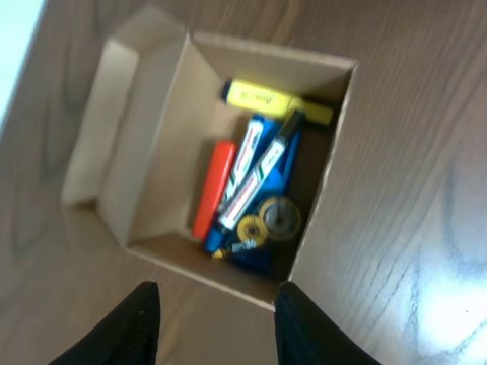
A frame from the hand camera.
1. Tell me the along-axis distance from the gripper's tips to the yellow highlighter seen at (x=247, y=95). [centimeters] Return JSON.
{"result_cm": 27.9}
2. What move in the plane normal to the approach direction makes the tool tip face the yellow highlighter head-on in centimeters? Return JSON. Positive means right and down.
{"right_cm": 3.4, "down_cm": -0.2}
